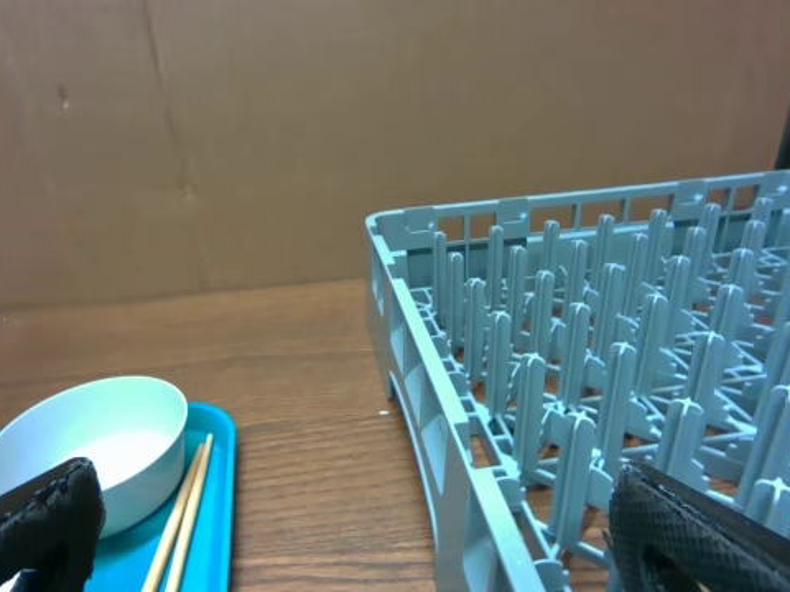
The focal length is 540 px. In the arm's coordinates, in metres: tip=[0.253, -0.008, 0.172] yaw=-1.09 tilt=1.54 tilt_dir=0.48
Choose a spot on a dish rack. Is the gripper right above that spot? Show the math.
Dish rack: pixel (655, 329)
Going straight down, the gripper lands: below the picture
Error right in the picture ≈ 0.187 m
Error up in the picture ≈ 0.231 m
Picture right, in the arm's axes = (cos(yaw), sin(yaw)) = (cos(-1.09), sin(-1.09)) = (0.462, -0.887)
Picture up, in the arm's axes = (-sin(yaw), cos(yaw)) = (0.887, 0.462)
Move = error right · picture right + error up · picture up = 0.187 · (0.462, -0.887) + 0.231 · (0.887, 0.462) = (0.291, -0.059) m
Target = tip + move = (0.253, -0.008) + (0.291, -0.059) = (0.544, -0.067) m
Length of the move = √(0.291² + (-0.059)²) = 0.297 m
Lined up (within 0.02 m)? 0.297 ≥ 0.02, so no
